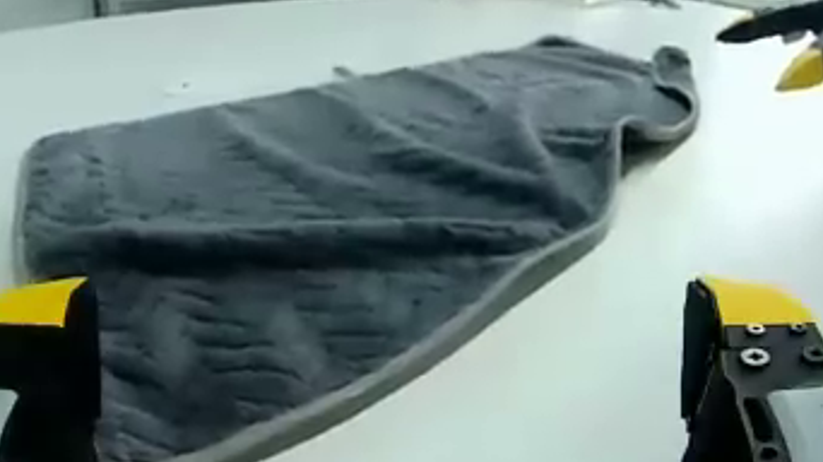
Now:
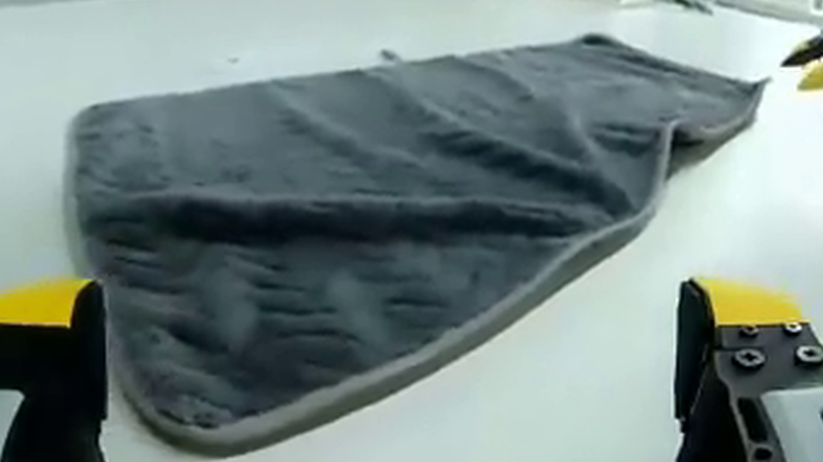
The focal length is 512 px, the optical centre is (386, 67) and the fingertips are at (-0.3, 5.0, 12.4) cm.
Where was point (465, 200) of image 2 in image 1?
[411, 222]
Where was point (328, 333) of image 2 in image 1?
[264, 367]
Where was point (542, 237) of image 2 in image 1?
[490, 256]
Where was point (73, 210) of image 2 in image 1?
[20, 248]
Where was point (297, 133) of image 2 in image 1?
[244, 159]
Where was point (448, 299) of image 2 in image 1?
[389, 327]
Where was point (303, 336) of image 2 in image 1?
[238, 371]
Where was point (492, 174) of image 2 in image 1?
[441, 192]
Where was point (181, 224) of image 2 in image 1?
[124, 259]
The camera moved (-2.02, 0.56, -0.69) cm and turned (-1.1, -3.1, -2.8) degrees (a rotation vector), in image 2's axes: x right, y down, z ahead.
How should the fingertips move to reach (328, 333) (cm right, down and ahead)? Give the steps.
Same point in image 1: (264, 367)
Lens distortion: too large to triangulate
Estimated depth: about 17.8 cm
Right of the camera: about -2.3 cm
Down from the camera: about 10.3 cm
From the fingertips = (right, down, depth) - fingertips = (-2.3, 10.3, 17.8) - (-0.3, 5.0, 12.4) = (-2.0, 5.3, 5.4) cm
Between the fingers? no
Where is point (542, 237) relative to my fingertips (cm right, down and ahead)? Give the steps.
Same point in image 1: (490, 256)
Lens distortion: too large to triangulate
Estimated depth: about 25.0 cm
Right of the camera: about 8.2 cm
Down from the camera: about 8.9 cm
From the fingertips = (right, down, depth) - fingertips = (8.2, 8.9, 25.0) - (-0.3, 5.0, 12.4) = (8.5, 3.9, 12.6) cm
Between the fingers? no
